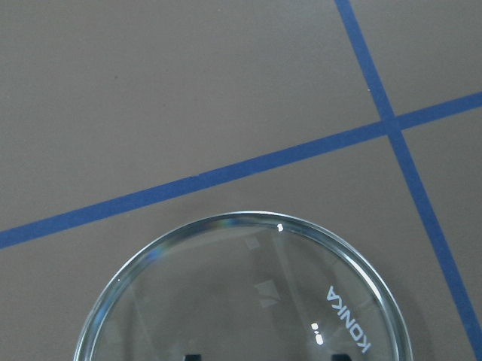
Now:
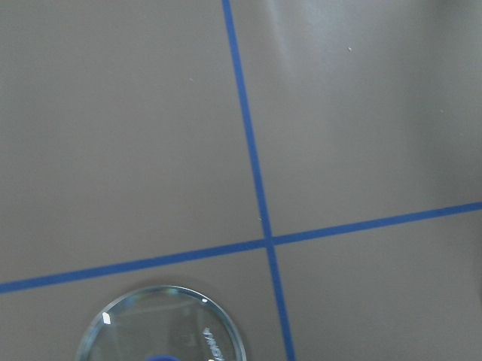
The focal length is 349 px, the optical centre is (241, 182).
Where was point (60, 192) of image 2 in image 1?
[30, 86]
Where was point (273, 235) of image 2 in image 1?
[394, 113]
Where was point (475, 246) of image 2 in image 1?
out of view
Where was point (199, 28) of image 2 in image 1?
out of view
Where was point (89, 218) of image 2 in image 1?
[83, 121]
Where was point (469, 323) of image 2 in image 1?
out of view
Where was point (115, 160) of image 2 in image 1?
[113, 25]
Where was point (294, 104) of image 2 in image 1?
out of view
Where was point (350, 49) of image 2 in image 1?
out of view
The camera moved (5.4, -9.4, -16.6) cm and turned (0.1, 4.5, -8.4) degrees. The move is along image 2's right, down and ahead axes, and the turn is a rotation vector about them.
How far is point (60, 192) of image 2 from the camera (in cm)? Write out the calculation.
Match in image 1: (30, 86)
Lens distortion: small
With the camera's turn undone = (30, 86) rotated by (-0.1, -4.5, 8.4) degrees = (8, 48)
Parallax in y = 48 − 192 = -144 px
Pixels from centre = 48 − 182 = -134 px
Depth = (focal length × move down − pixels from centre × move ahead) ÷ parallax = (349 × (-9.4) − (-134) × (-16.6)) ÷ (-144) = (-3280.6 − 2224.4) ÷ (-144) = -5505 ÷ (-144) = 38.2 cm
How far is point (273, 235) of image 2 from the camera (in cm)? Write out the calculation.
Match in image 1: (394, 113)
Lens distortion: small
With the camera's turn undone = (394, 113) rotated by (-0.1, -4.5, 8.4) degrees = (370, 136)
Parallax in y = 136 − 235 = -99 px
Pixels from centre = 136 − 182 = -46 px
Depth = (focal length × move down − pixels from centre × move ahead) ÷ parallax = (349 × (-9.4) − (-46) × (-16.6)) ÷ (-99) = (-3280.6 − 763.6) ÷ (-99) = -4044.2 ÷ (-99) = 40.9 cm
